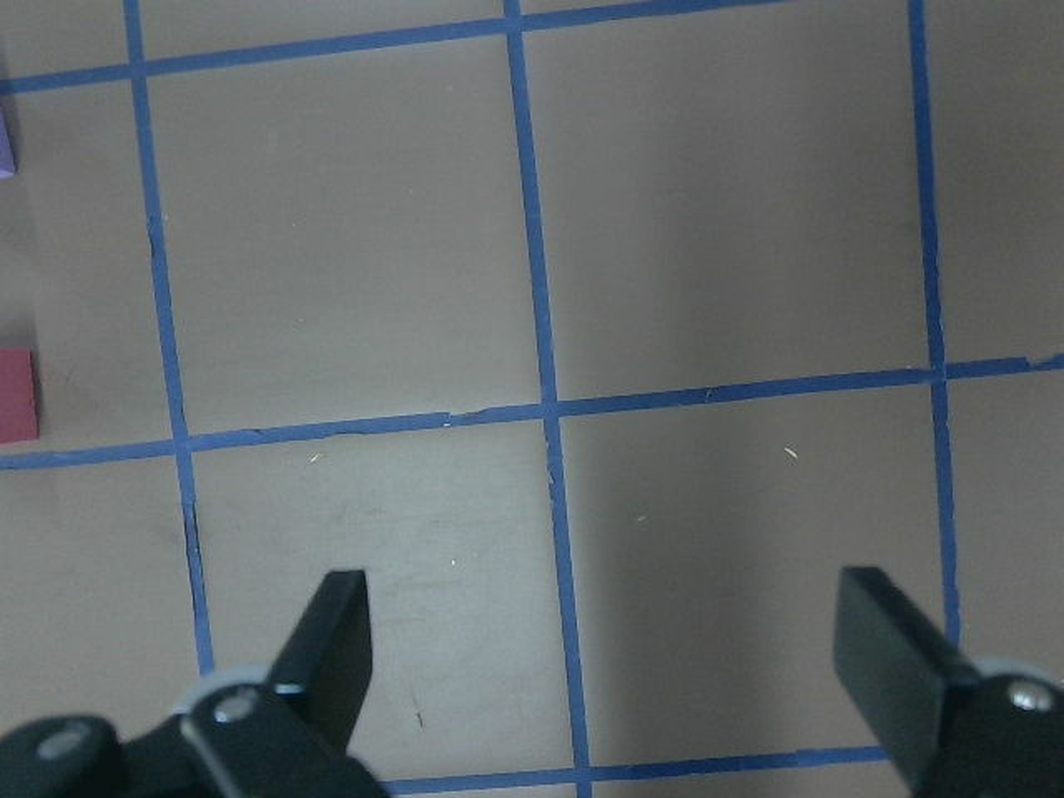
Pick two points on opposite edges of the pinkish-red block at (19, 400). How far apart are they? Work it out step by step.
Actual size ≈ 5.9 cm
Endpoints: (19, 349), (19, 441)
Size in pixels = 441 - 349 = 92 px
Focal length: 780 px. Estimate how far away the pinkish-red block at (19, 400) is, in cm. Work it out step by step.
Distance = focal length * actual size / size in pixels = 780 * 5.9 / 92 = 50.0 cm
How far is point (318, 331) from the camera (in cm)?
49.6
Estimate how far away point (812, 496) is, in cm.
48.8
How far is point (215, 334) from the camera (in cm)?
49.9
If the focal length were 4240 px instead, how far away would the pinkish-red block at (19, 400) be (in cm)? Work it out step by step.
Distance = focal length * actual size / size in pixels = 4240 * 5.9 / 92 = 271.9 cm
